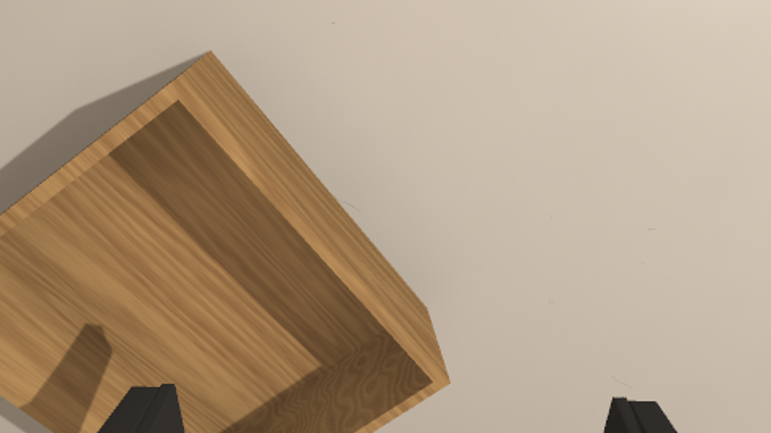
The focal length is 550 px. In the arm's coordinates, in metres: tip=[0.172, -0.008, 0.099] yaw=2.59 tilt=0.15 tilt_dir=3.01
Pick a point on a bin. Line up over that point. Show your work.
Bin: pixel (194, 300)
Spot straight below the gripper: (349, 152)
Offset right in the picture ≈ -0.068 m
Offset up in the picture ≈ -0.064 m
Picture right, in the arm's axes = (cos(yaw), sin(yaw)) = (cos(2.59), sin(2.59)) = (-0.852, 0.524)
Picture up, in the arm's axes = (-sin(yaw), cos(yaw)) = (-0.524, -0.852)
Move = offset right · picture right + offset up · picture up = -0.068 · (-0.852, 0.524) + (-0.064) · (-0.524, -0.852) = (0.091, 0.019) m
New position = tip + move = (0.172, -0.008) + (0.091, 0.019) = (0.263, 0.011) m
Distance to move = √(0.091² + 0.019²) = 0.093 m
Lined up before the move (within 0.02 m)? 0.093 ≥ 0.02, so no
